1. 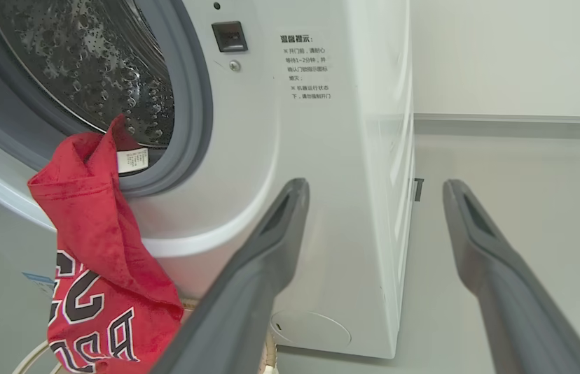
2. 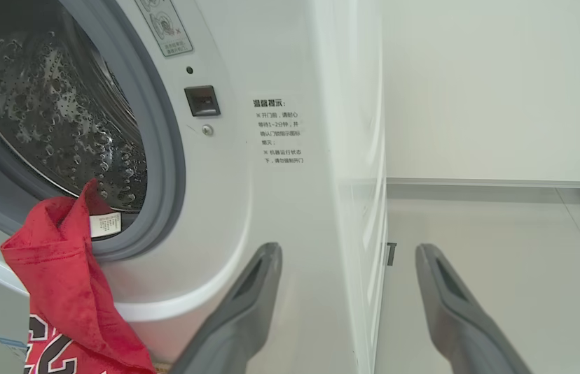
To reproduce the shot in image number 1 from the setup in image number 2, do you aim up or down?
down
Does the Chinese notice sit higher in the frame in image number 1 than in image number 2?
yes
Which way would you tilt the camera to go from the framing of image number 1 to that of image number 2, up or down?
up
